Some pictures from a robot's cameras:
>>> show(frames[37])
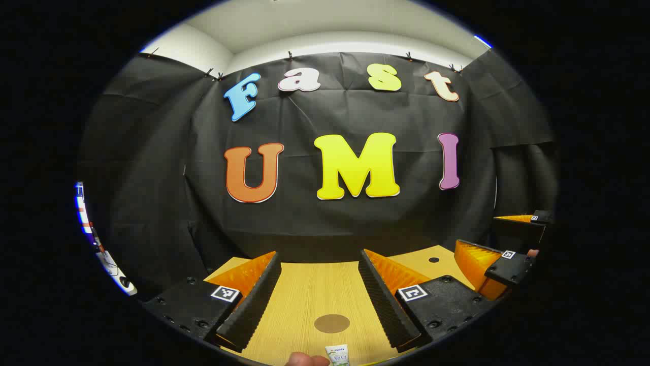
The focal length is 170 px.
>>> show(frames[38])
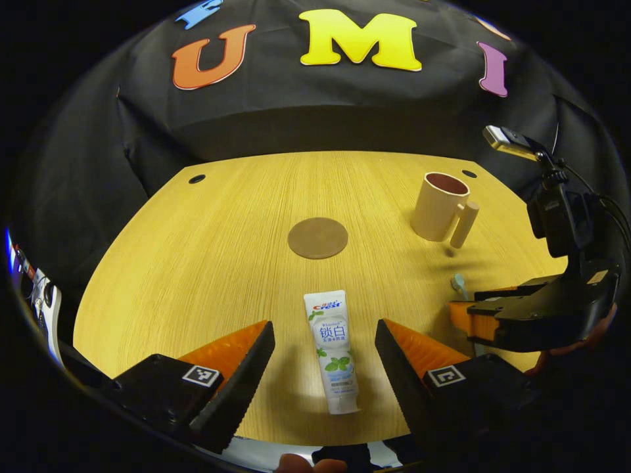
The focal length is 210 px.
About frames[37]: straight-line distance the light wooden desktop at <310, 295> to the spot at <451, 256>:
618 mm
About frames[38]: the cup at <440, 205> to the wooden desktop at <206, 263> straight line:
334 mm
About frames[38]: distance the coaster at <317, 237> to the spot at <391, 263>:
112 mm
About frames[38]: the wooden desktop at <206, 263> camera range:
273 mm
